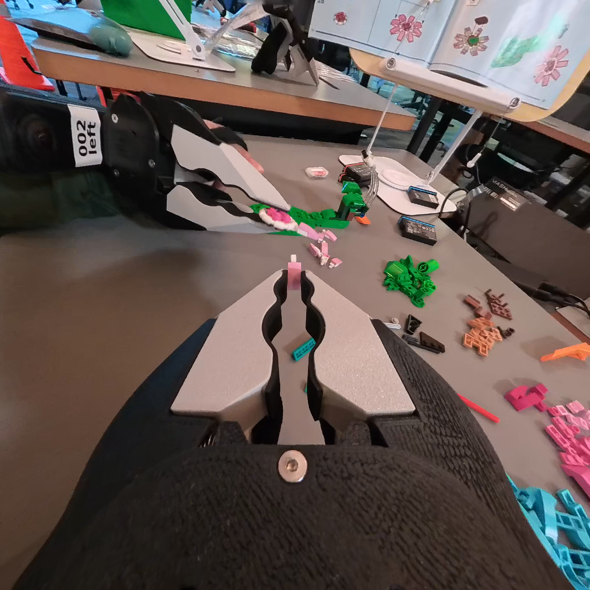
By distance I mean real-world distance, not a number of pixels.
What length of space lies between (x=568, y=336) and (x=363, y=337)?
0.38 m

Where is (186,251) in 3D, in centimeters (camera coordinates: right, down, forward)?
(-11.6, -4.7, 26.5)

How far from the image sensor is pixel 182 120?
0.18 metres

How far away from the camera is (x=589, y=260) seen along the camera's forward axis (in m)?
0.37

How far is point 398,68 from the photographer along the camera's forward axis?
36.3 cm

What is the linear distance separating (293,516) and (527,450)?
10.20 inches

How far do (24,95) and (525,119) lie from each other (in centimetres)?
58.4

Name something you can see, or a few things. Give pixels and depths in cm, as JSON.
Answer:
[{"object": "open instruction booklet", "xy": [447, 41], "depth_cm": 34.8}, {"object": "green lego build", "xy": [322, 215], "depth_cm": 34.0}, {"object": "grey table", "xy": [127, 287], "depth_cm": 22.2}]

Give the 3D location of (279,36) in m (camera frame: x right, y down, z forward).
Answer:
(-0.034, -0.563, 0.539)

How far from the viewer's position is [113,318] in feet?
0.66

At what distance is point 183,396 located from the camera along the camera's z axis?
2.68 inches

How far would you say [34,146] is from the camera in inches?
5.89

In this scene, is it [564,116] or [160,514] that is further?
[564,116]

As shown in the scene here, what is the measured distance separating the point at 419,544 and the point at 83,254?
305 mm

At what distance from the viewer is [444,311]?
288 millimetres

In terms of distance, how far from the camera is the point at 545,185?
200.6 centimetres

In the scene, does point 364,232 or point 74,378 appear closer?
point 74,378

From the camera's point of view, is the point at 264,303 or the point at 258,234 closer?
the point at 264,303
